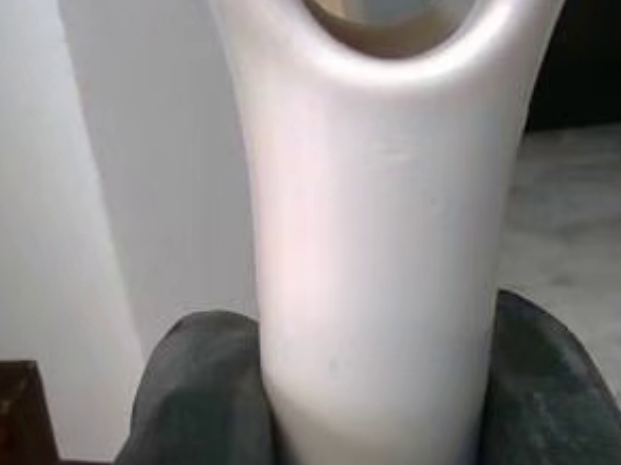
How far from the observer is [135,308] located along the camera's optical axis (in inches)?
42.60

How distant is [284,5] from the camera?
6.2 centimetres

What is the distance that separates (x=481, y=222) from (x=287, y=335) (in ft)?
0.059

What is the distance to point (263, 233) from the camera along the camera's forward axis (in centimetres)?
7.1

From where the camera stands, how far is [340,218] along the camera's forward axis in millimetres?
65

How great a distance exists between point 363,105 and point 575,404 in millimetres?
33

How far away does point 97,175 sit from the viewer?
3.370 feet

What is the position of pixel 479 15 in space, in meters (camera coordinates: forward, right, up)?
(0.064, 0.012, 0.016)

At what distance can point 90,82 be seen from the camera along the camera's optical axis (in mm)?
1034

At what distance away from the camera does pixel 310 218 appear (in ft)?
0.217

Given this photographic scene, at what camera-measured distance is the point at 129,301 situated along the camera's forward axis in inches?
42.12

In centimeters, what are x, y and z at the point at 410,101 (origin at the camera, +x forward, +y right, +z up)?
(6.2, 0.7, 0.9)

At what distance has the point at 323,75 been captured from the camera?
2.45 inches

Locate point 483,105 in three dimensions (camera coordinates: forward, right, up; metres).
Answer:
(0.064, 0.012, 0.009)

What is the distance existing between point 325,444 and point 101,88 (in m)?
1.030
